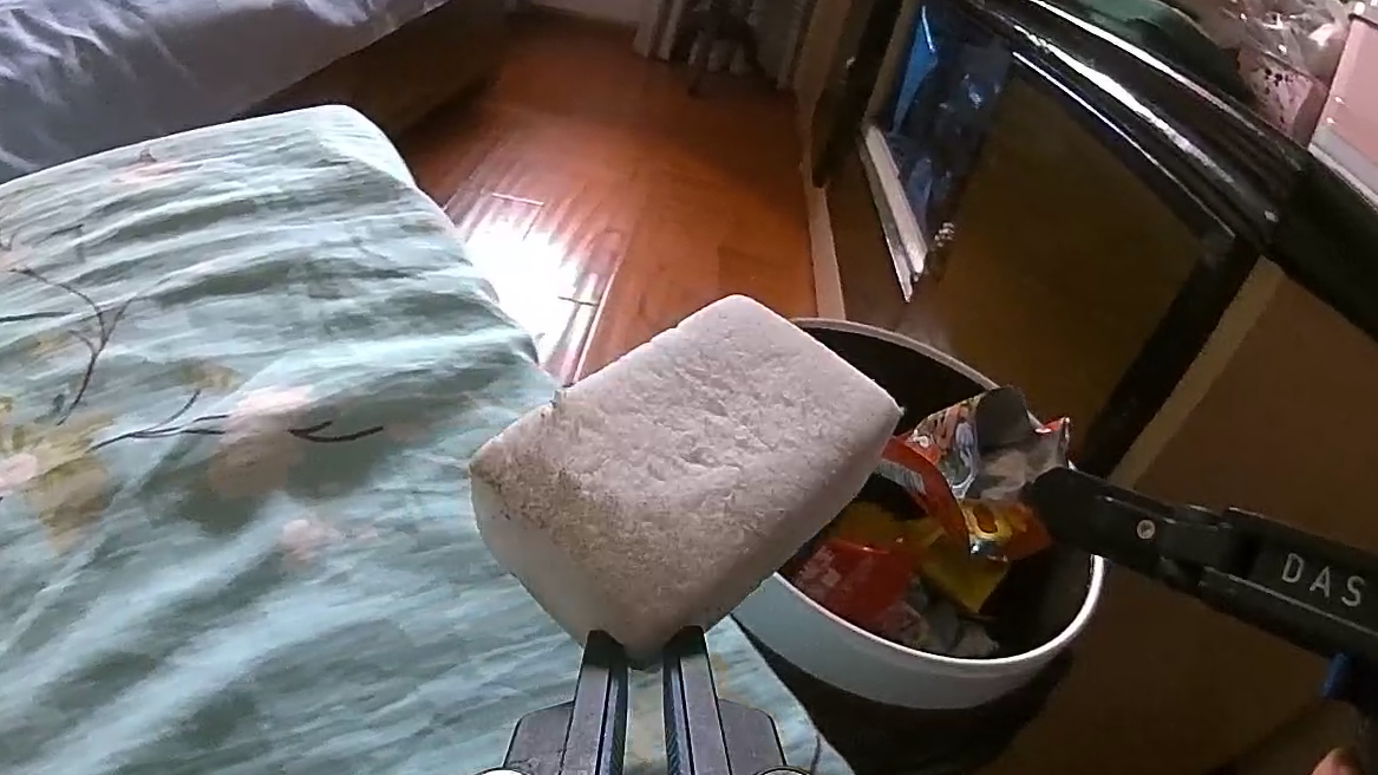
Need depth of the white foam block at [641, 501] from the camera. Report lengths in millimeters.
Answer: That's 123 mm.
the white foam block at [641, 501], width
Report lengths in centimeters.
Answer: I'd say 5.1 cm.
